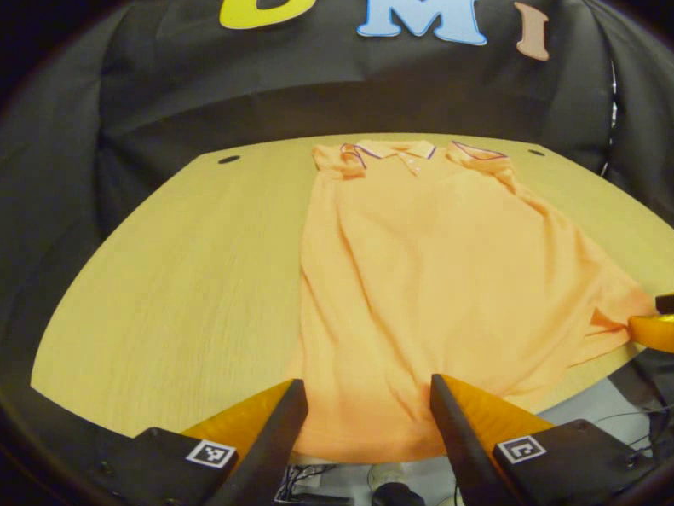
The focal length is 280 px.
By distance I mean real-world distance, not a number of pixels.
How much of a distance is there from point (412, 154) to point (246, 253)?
425 millimetres

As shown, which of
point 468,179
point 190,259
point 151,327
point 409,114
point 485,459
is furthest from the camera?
point 409,114

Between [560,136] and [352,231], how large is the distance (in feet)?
3.33

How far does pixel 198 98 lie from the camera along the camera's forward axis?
636 millimetres

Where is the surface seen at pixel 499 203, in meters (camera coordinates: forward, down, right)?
(0.337, -0.085, 0.232)

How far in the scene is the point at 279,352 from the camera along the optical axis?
182 millimetres

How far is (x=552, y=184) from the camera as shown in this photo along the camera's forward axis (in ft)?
1.35

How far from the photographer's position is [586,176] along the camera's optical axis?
48.4 cm

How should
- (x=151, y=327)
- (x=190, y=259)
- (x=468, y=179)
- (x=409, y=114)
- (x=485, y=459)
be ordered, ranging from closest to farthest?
(x=485, y=459) < (x=151, y=327) < (x=190, y=259) < (x=468, y=179) < (x=409, y=114)

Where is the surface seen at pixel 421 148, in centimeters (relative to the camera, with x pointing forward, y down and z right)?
(55.3, -26.9, 18.3)

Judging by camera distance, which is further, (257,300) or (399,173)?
(399,173)

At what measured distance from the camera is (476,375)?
149mm

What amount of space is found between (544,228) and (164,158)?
1048 mm

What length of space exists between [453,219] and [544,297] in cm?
15.5

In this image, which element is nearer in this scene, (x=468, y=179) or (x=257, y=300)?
(x=257, y=300)

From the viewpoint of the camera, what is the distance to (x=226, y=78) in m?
0.61

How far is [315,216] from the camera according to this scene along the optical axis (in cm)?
33.3

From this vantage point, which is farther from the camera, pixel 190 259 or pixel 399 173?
pixel 399 173

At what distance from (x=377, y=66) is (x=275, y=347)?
2.670ft

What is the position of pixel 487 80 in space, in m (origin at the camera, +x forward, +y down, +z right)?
(0.591, -0.626, 0.444)

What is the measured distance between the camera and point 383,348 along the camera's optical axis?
17.5 cm

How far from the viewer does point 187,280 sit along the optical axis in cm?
25.5

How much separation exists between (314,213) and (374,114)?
0.57 metres
